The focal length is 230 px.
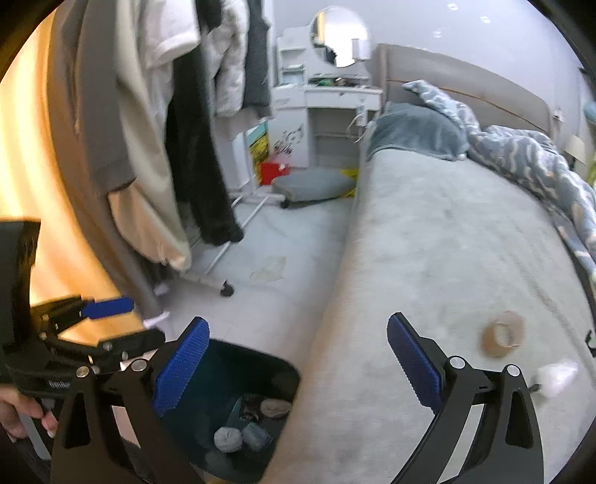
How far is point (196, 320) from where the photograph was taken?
10.1 cm

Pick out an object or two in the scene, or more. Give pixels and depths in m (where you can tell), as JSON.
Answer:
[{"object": "grey cushion", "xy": [313, 184], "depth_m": 1.272}, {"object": "white crumpled tissue", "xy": [557, 378]}, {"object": "brown cardboard tape ring", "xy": [503, 339]}, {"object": "blue duvet", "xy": [529, 156]}, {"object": "white dresser", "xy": [327, 101], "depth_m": 1.220}, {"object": "bin", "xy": [268, 359], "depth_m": 0.331}]

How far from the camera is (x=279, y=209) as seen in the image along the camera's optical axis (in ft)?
4.176

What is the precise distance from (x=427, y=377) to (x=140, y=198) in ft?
1.761

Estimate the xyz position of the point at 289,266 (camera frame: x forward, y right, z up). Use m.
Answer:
(0.915, -0.032, -0.061)

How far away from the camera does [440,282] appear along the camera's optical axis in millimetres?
235

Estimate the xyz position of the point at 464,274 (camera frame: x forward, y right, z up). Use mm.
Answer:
(237, 215, -31)

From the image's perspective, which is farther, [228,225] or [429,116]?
[429,116]

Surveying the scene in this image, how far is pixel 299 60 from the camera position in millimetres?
1270

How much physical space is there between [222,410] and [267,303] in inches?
15.60

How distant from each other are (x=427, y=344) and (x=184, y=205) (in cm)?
66.0

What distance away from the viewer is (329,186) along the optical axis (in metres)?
1.292

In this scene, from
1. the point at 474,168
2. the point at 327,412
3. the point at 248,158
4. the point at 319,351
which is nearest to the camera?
the point at 327,412

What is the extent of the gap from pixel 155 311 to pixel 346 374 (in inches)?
30.08

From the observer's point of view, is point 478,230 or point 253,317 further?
point 253,317

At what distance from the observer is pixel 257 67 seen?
0.678m

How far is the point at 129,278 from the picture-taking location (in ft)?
1.870

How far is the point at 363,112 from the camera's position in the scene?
1.185 metres
